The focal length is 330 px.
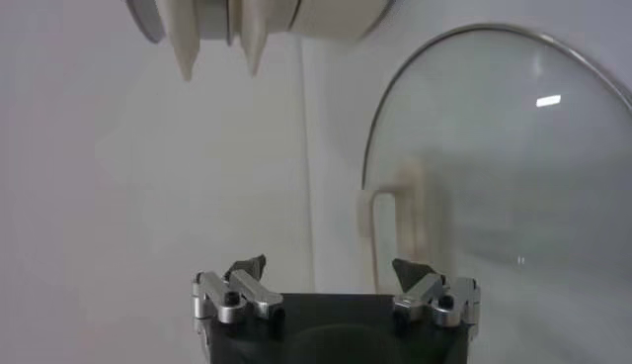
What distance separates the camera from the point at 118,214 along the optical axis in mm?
566

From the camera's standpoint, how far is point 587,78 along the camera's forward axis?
154mm

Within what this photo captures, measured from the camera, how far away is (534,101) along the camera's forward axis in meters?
0.179

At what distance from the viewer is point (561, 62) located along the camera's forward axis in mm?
164

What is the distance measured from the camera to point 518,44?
184 mm

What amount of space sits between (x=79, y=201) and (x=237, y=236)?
0.895ft

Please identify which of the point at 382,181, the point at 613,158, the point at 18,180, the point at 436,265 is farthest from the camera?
the point at 18,180

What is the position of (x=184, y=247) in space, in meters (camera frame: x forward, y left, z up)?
(0.599, 0.247, -0.119)

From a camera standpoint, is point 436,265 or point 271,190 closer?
point 436,265

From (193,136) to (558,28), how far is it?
1.810ft

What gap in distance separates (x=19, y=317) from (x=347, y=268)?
553 millimetres

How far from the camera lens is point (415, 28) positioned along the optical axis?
0.881ft

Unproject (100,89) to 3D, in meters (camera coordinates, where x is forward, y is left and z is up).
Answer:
(0.543, 0.367, 0.158)

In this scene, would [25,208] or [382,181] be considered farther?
[25,208]

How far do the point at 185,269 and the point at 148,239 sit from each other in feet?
0.278

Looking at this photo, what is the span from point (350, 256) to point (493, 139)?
0.946 feet

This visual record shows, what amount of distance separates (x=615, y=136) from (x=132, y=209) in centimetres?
63.2

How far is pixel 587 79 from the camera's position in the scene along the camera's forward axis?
0.154m

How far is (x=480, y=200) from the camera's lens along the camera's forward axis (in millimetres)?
221

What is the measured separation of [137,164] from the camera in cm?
56.8

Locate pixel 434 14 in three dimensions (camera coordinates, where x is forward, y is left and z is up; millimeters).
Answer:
(247, -89, 129)

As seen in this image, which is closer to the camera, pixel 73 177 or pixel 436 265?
pixel 436 265

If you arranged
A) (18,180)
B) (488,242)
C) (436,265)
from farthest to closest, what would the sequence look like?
(18,180) → (436,265) → (488,242)
